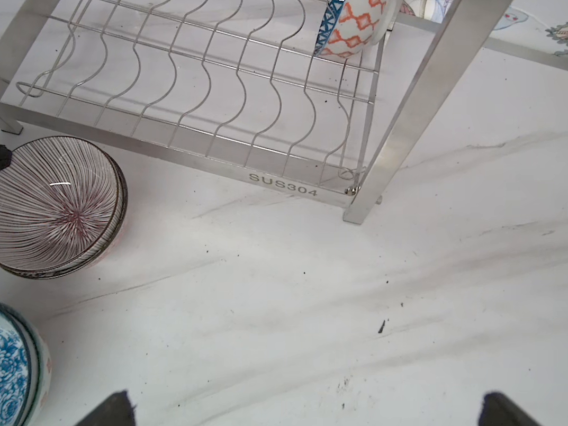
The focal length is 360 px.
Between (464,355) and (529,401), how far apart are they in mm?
69

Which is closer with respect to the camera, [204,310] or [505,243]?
[204,310]

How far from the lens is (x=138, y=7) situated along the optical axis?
0.457 meters

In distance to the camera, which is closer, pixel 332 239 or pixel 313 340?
pixel 313 340

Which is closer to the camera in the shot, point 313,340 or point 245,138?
point 313,340

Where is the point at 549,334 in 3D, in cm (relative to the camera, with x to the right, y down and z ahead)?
(27.0, 11.5, 34.6)

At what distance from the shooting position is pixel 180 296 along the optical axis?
35.1cm

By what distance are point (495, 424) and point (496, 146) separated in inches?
15.98

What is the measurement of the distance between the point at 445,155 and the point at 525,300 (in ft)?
0.555

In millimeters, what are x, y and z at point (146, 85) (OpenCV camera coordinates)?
(-159, -139, 422)

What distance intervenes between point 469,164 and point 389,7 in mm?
188

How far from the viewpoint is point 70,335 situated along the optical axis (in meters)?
0.339

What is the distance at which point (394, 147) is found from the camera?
24.1cm

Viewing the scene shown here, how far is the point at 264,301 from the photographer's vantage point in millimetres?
351

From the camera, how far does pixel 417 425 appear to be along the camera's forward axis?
1.048ft

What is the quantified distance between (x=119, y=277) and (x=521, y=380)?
401mm

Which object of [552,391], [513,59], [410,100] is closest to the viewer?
[410,100]

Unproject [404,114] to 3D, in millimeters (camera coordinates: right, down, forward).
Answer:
(73, -56, 210)

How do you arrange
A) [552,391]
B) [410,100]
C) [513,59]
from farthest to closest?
[513,59] > [552,391] > [410,100]

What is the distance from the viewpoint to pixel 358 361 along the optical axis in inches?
13.22

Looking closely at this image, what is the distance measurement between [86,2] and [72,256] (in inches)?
12.57

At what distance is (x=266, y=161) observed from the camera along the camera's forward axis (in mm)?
397

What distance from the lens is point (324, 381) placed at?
0.330 m
